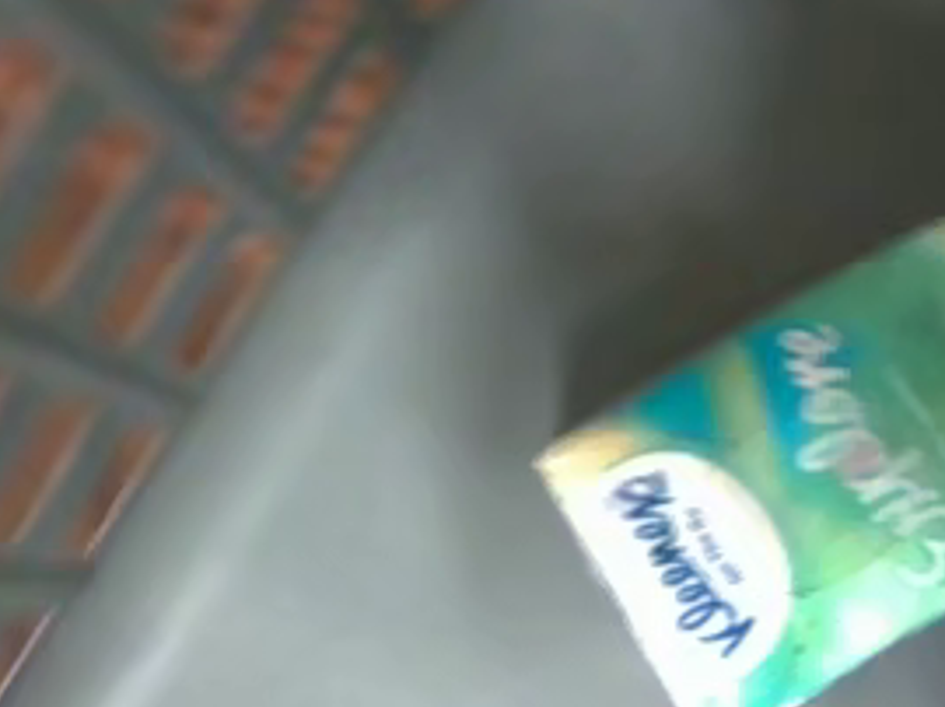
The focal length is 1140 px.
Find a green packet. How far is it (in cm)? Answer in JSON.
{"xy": [862, 460], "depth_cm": 16.4}
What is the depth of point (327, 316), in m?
0.202
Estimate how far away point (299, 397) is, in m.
0.203
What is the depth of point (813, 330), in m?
0.169
